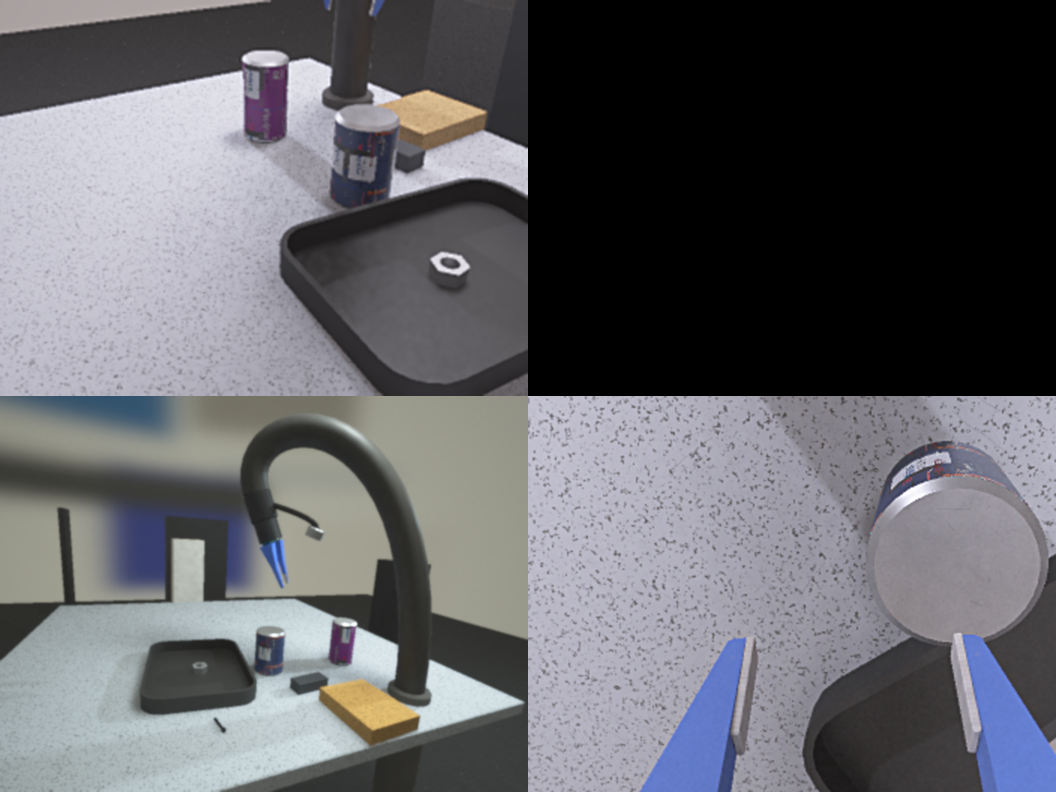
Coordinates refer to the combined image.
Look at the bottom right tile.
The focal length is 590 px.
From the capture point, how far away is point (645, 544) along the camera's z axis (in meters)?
0.38

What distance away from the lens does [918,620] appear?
24.5 cm

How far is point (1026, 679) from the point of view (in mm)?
361

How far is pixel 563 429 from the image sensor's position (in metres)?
0.36
